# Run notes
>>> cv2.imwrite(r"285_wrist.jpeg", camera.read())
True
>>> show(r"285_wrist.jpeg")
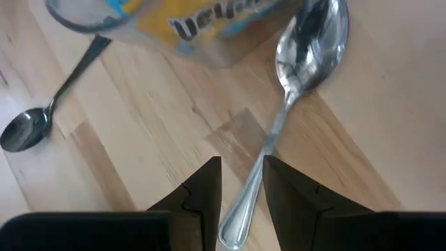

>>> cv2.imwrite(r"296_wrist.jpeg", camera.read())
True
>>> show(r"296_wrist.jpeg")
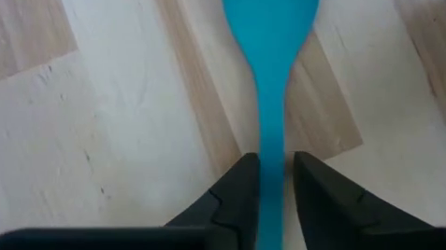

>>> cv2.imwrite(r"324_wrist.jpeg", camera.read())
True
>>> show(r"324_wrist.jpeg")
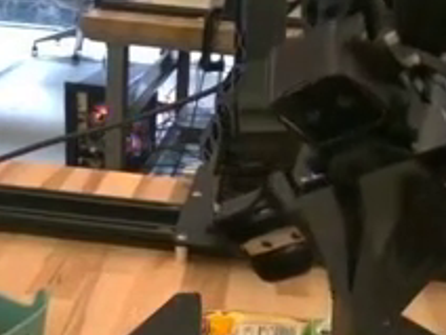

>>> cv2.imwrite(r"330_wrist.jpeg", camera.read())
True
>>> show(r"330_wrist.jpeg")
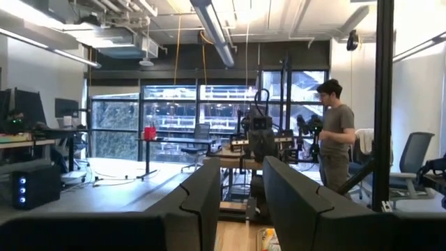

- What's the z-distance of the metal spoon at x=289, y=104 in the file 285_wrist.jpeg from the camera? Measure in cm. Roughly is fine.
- 15 cm
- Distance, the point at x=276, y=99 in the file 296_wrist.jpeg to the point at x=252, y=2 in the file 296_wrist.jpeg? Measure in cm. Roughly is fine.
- 4 cm
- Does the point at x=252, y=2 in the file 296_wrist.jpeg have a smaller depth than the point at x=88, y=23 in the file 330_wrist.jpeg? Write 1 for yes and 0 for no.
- 1
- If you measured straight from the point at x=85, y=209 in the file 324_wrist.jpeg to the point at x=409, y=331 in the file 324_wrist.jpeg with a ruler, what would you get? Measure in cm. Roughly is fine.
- 66 cm
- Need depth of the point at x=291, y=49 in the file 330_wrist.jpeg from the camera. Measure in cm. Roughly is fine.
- 495 cm
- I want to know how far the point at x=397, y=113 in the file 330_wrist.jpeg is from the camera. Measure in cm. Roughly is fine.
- 389 cm
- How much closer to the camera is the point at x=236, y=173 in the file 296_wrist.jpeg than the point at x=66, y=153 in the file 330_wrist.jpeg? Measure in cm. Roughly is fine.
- 411 cm
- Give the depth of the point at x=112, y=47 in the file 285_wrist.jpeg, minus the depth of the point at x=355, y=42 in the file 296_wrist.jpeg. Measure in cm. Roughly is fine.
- 9 cm
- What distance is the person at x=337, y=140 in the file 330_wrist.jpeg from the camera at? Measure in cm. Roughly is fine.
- 199 cm
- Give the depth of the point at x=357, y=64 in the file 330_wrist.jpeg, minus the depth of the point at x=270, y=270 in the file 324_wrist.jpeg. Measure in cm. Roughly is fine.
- 396 cm
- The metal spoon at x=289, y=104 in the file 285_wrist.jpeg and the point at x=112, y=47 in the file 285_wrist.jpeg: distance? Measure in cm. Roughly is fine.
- 16 cm
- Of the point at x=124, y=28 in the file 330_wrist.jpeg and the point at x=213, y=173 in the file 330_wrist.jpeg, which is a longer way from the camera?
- The point at x=124, y=28 in the file 330_wrist.jpeg
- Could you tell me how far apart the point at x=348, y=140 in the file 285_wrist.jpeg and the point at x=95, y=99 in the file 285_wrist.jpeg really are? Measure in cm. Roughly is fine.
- 21 cm
